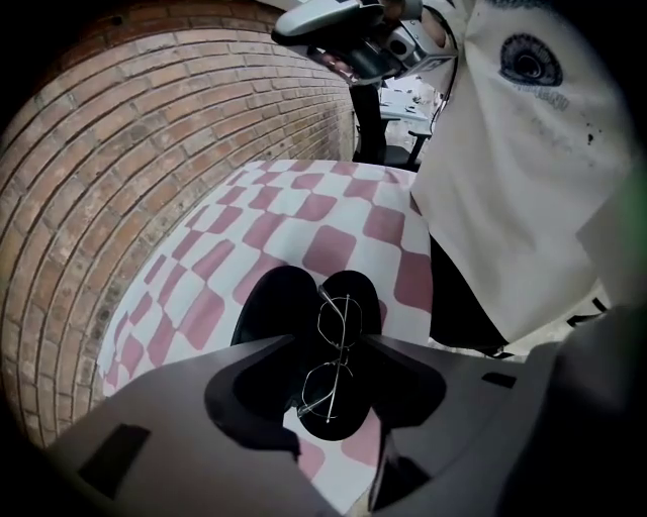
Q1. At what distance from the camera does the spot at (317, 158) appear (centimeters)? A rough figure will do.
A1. 97

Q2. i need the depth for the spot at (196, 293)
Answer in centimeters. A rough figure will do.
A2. 21

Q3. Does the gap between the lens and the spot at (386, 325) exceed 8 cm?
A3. yes

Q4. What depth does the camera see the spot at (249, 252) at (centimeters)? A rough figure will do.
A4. 24

